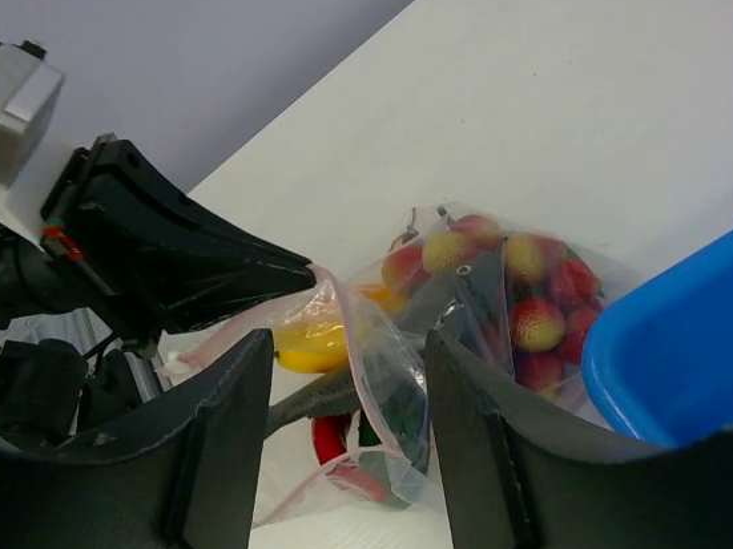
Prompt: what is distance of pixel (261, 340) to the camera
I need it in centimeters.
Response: 13.4 centimeters.

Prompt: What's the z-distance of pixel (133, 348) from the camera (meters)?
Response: 0.274 meters.

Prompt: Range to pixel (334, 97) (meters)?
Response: 0.688 meters.

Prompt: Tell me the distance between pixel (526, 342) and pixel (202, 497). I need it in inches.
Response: 11.1 inches.

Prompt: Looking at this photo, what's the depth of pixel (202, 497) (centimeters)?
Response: 8.1 centimeters.

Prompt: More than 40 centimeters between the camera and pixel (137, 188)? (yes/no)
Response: No.

